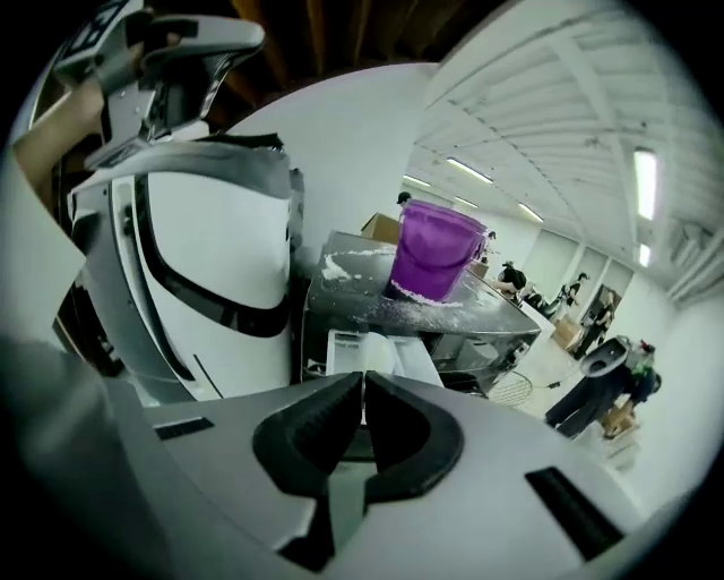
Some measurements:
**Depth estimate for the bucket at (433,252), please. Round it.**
11 inches

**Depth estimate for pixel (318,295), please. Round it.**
10 inches

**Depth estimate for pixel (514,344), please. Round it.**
12 inches

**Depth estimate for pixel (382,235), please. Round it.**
45 inches

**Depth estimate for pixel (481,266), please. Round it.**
153 inches

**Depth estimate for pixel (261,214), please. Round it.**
13 inches

